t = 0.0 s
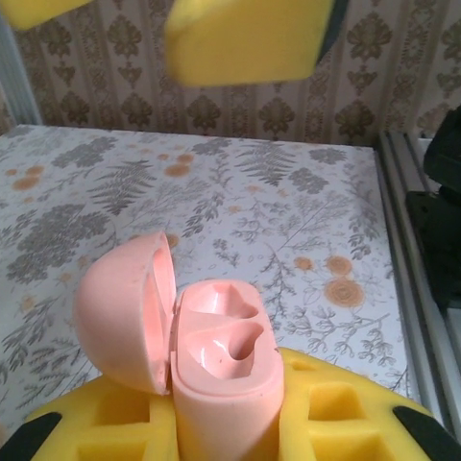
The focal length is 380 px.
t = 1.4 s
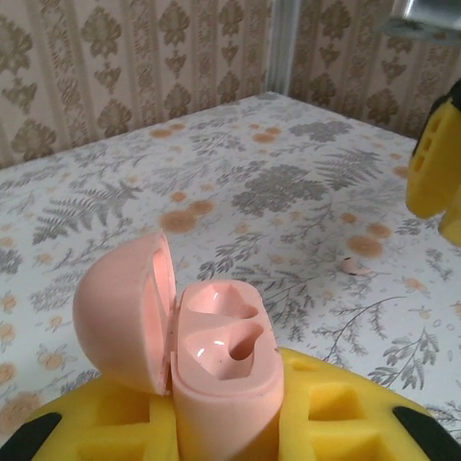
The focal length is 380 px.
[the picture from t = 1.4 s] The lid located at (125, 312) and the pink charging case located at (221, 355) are 2.3 cm apart.
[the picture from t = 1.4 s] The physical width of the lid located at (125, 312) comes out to 2.0 cm.
